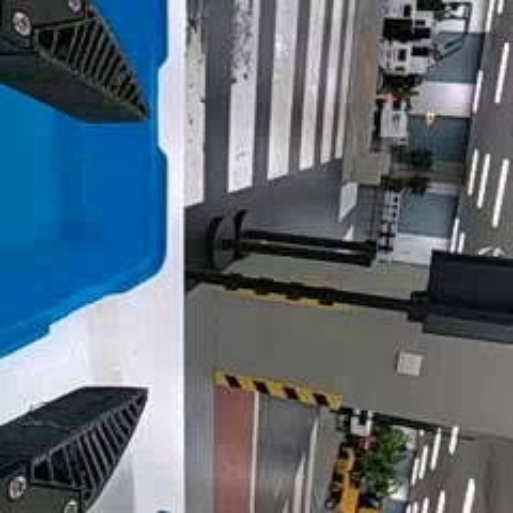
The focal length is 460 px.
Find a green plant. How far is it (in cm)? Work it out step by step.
Position in the image: (381, 462)
Endpoints: (362, 460), (398, 465)
Span in the image = sqrt((398 - 362)^2 + (465 - 460)^2) = 36 px
Actual span ≈ 79.5 cm
Depth = focal length * actual span / span in the image = 460 * 79.5 / 36 = 1015.8 cm
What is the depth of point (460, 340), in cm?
248.3
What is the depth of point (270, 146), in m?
3.380
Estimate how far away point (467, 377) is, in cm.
252.5
